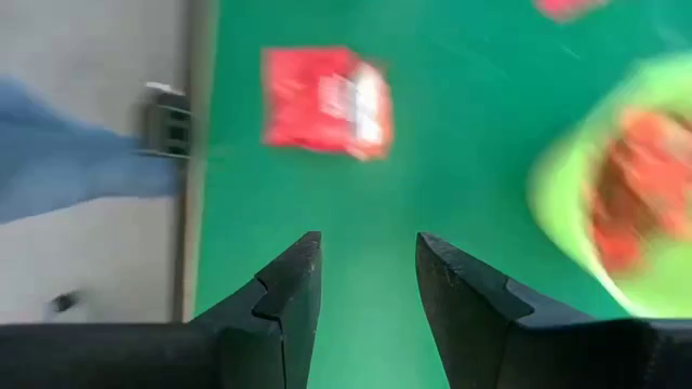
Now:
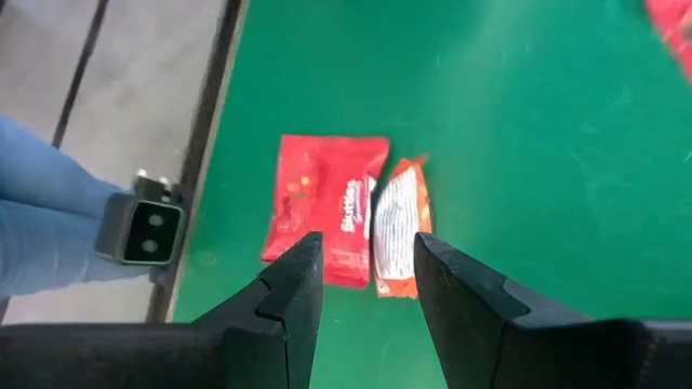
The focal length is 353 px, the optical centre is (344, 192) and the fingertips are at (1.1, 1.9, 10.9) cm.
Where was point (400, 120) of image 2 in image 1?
[355, 33]
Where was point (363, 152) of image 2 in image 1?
[332, 59]
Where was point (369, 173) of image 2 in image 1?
[339, 73]
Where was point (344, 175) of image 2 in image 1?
[320, 75]
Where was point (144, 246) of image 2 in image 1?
[173, 143]
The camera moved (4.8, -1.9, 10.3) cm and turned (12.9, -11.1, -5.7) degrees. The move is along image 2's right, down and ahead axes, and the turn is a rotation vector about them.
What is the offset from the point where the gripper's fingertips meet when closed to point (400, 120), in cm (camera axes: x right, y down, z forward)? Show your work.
Same point in image 1: (355, 33)
Lens distortion: small
Without the rotation = (355, 33) rotated by (-12.9, 11.1, 5.7) degrees = (433, 123)
Parallax in x = 433 − 400 = 33 px
Pixels from centre = 433 − 344 = 89 px
Depth = (focal length × move right − pixels from centre × move ahead) ÷ parallax = (353 × 4.8 − 89 × 10.3) ÷ 33 = (1694.4 − 916.7) ÷ 33 = 777.7 ÷ 33 = 23.6 cm
Right of the camera = (x − centre x) × depth ÷ focal length = (400 − 344) × 23.6 ÷ 353 = 3.7 cm
Down from the camera = (y − centre y) × depth ÷ focal length = (120 − 192) × 23.6 ÷ 353 = -4.8 cm
Offset = (right, down, depth) − fingertips = (3.7, -4.8, 23.6) − (1.1, 1.9, 10.9) = (2.6, -6.7, 12.7) cm
Between the fingers? no
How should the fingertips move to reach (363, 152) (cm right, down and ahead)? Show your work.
Same point in image 1: (332, 59)
Lens distortion: small
Without the rotation = (332, 59) rotated by (-12.9, 11.1, 5.7) degrees = (409, 146)
Parallax in x = 409 − 363 = 46 px
Pixels from centre = 409 − 344 = 65 px
Depth = (focal length × move right − pixels from centre × move ahead) ÷ parallax = (353 × 4.8 − 65 × 10.3) ÷ 46 = (1694.4 − 669.5) ÷ 46 = 1024.9 ÷ 46 = 22.3 cm
Right of the camera = (x − centre x) × depth ÷ focal length = (363 − 344) × 22.3 ÷ 353 = 1.2 cm
Down from the camera = (y − centre y) × depth ÷ focal length = (152 − 192) × 22.3 ÷ 353 = -2.5 cm
Offset = (right, down, depth) − fingertips = (1.2, -2.5, 22.3) − (1.1, 1.9, 10.9) = (0.1, -4.4, 11.4) cm
Between the fingers? no
